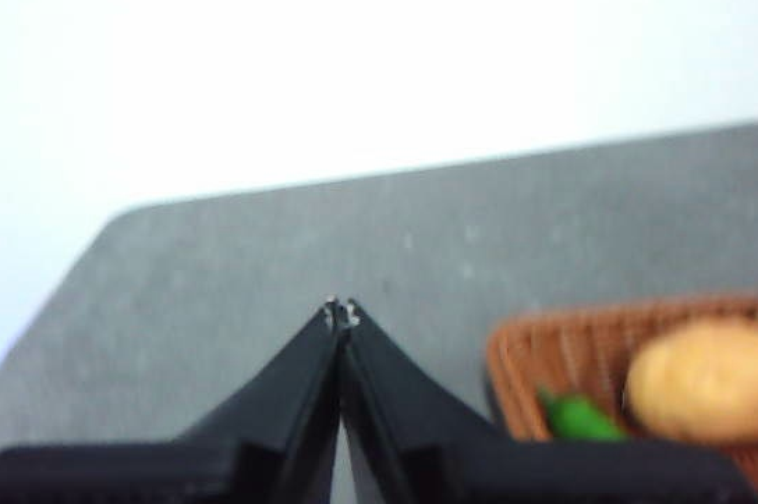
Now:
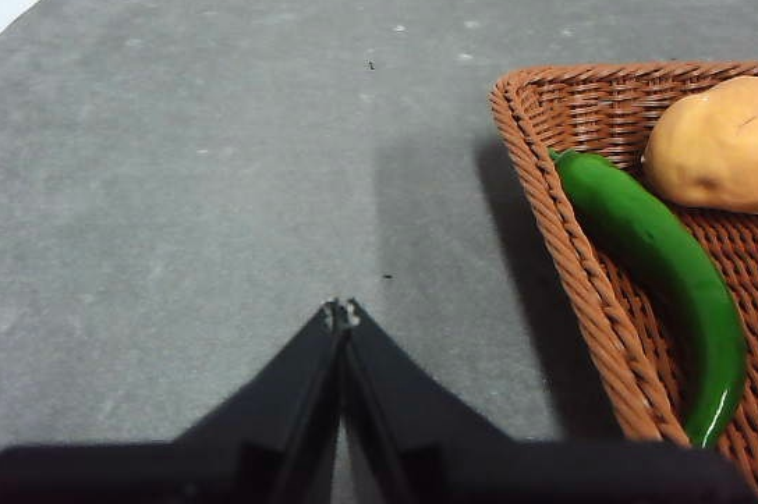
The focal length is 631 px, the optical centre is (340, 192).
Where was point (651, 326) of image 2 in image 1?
out of view
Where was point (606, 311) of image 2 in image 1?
out of view
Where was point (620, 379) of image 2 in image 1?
out of view
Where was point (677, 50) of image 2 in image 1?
[657, 250]
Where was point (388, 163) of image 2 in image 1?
hidden
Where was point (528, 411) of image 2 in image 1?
out of view
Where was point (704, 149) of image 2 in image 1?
[669, 394]
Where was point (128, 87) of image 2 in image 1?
[177, 329]
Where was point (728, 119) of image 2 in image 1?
[685, 366]
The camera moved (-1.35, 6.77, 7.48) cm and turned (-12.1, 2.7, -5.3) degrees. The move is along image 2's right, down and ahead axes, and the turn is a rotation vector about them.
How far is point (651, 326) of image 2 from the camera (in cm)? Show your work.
Match in image 1: out of view, so can't triangulate
Estimated depth ~ 25.8 cm
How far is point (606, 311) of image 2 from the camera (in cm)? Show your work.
Match in image 1: out of view, so can't triangulate
Estimated depth ~ 20.3 cm
